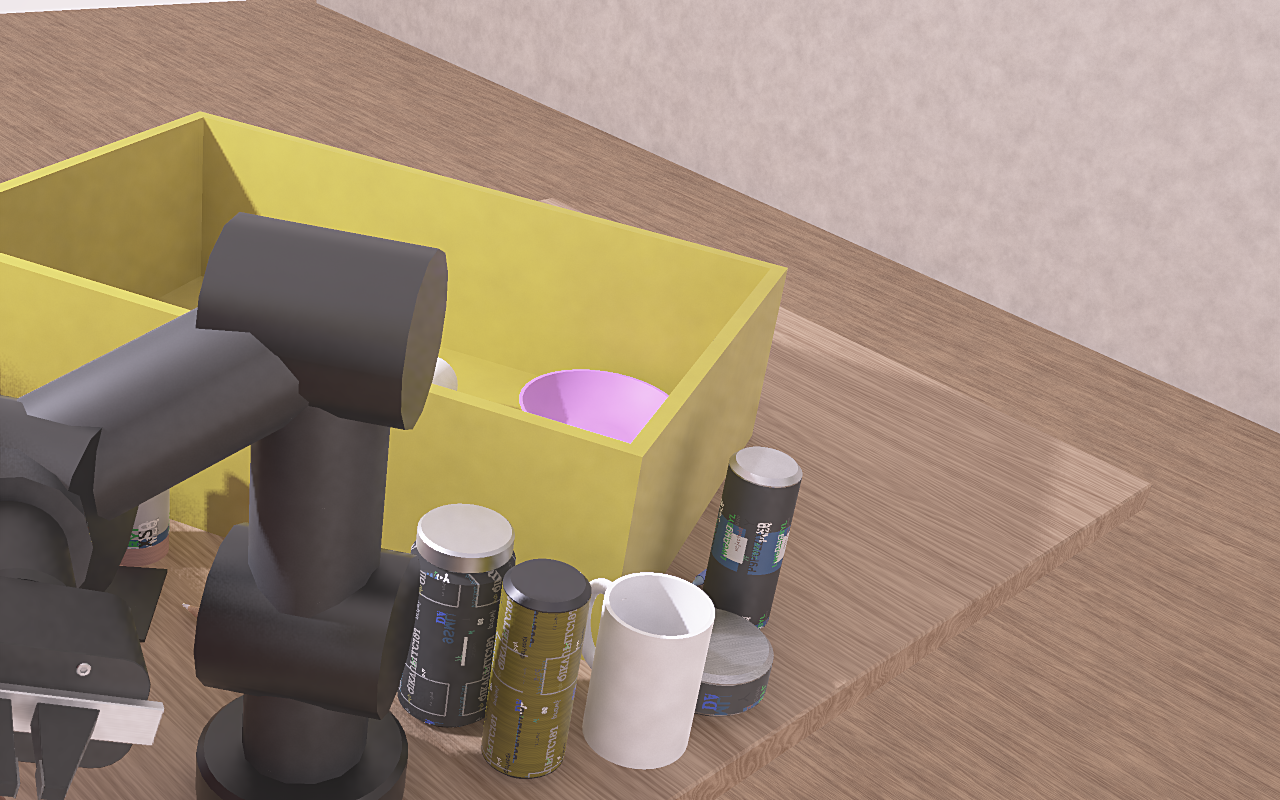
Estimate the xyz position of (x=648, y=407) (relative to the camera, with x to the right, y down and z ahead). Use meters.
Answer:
(0.008, 0.007, 1.326)

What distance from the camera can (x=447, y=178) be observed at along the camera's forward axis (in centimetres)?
135.4

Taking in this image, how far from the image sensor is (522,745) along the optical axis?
88.3cm

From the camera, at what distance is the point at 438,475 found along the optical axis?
0.994 m

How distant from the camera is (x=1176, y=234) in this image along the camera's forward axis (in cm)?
375.2

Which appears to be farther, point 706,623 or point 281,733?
point 706,623

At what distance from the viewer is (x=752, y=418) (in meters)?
1.332

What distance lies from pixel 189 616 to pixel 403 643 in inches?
9.44

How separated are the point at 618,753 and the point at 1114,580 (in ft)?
7.264

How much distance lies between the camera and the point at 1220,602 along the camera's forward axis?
2.896 meters

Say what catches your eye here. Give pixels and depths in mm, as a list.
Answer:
- mug (645, 668): 889 mm

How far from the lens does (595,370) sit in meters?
1.344

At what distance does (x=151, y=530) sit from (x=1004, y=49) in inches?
134.04

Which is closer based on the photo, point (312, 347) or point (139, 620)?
point (312, 347)

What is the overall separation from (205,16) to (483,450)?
5.199 meters

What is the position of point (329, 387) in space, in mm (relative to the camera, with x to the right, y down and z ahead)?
(-147, -6, 687)

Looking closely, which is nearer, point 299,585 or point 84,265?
point 299,585

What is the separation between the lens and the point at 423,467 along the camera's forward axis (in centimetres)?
99.6
